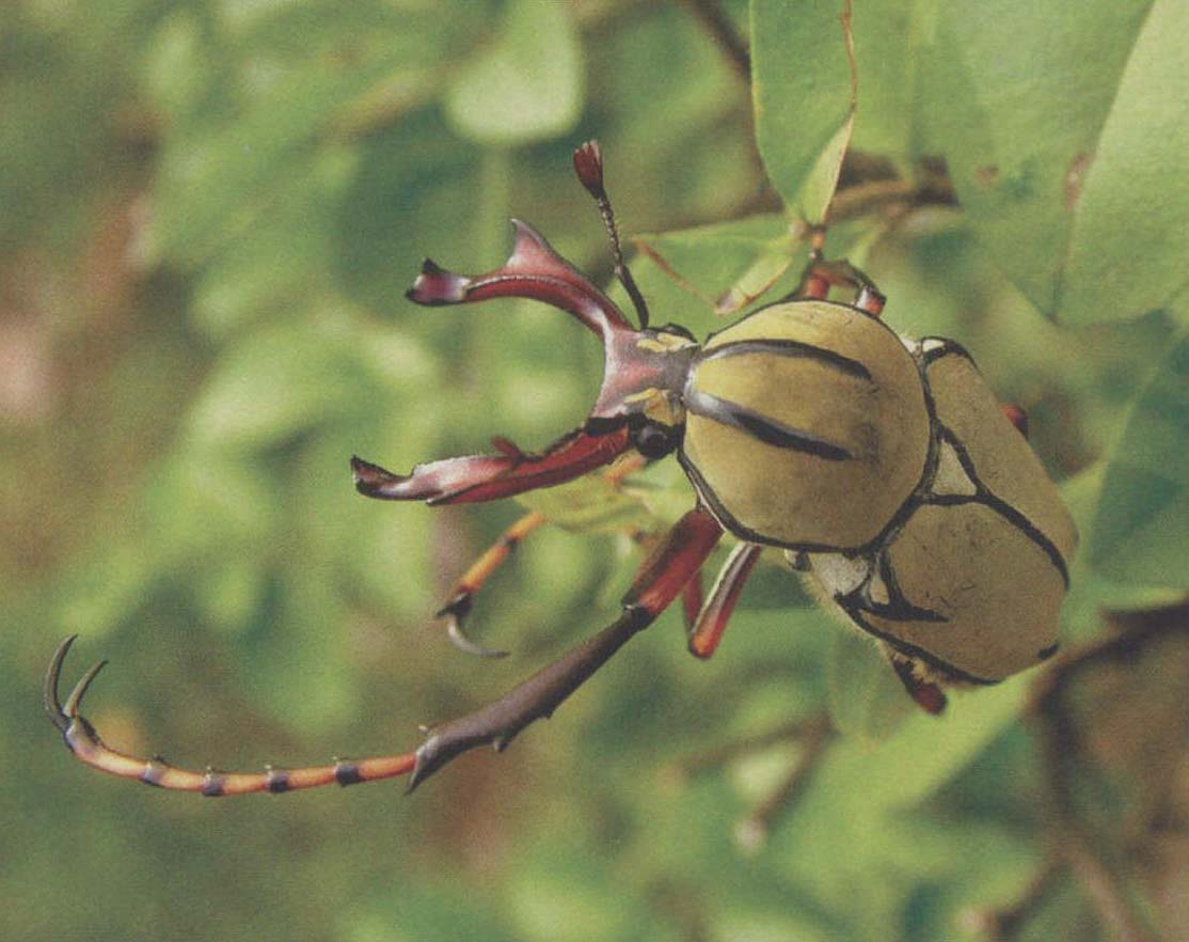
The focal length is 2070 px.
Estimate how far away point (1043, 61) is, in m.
0.093
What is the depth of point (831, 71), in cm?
9.5
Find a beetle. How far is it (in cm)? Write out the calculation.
Position in the image: (758, 477)
Edge pixels: (59, 648), (1029, 449)
Apparent size = sqrt((1029 - 59)**2 + (648 - 449)**2) = 990 px
Actual size ~ 4.6 cm
Depth = focal length * actual size / apparent size = 2070 * 4.6 / 990 = 9.6 cm
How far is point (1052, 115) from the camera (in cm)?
9.4
